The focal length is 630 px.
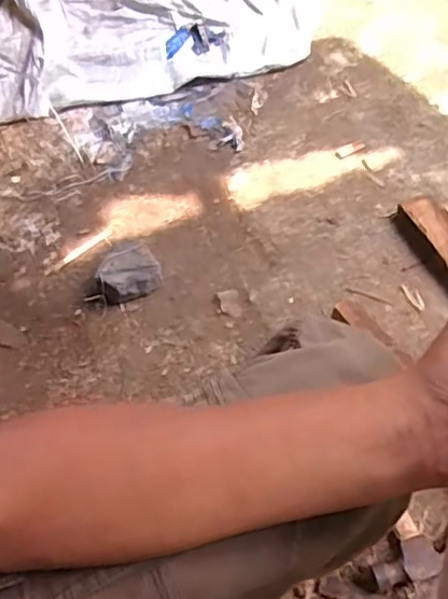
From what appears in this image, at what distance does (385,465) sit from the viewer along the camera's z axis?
0.34 meters

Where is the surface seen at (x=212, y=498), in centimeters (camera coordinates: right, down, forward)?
(-0.6, 10.4, 33.7)

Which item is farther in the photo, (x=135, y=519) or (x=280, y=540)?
(x=280, y=540)

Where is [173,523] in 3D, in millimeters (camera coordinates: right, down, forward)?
(-27, 117, 336)

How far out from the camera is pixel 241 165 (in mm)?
1189

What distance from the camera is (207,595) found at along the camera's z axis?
1.225 ft

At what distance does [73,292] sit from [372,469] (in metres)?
0.79

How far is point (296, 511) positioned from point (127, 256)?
710 mm

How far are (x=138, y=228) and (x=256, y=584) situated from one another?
82.2 centimetres

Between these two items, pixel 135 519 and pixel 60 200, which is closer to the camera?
pixel 135 519

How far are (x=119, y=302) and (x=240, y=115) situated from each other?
0.48 meters

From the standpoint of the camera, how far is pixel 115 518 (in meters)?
0.34

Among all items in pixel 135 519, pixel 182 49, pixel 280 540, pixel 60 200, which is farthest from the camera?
pixel 182 49

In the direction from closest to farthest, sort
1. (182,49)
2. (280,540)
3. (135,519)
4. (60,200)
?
(135,519), (280,540), (60,200), (182,49)

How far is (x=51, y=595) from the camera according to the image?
37.3cm

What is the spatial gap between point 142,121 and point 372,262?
561 mm

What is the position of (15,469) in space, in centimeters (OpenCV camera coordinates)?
(-11.4, 9.2, 34.4)

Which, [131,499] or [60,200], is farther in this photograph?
[60,200]

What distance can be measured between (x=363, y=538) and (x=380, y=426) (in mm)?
104

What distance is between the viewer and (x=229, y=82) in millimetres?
1303

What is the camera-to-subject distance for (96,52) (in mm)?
1339

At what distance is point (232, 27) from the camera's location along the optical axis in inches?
52.80

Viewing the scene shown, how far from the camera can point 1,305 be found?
1.06 metres
